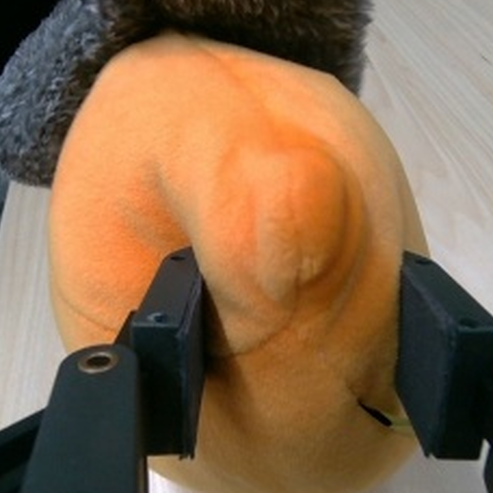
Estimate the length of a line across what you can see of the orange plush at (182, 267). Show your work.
Actual size: about 7.3 cm
Edges: (50, 261), (398, 277)
Size in the image = sqrt((398 - 50)^2 + (277 - 261)^2) = 348 px
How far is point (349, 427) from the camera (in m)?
0.09
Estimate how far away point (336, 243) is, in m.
0.08
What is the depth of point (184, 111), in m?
0.09
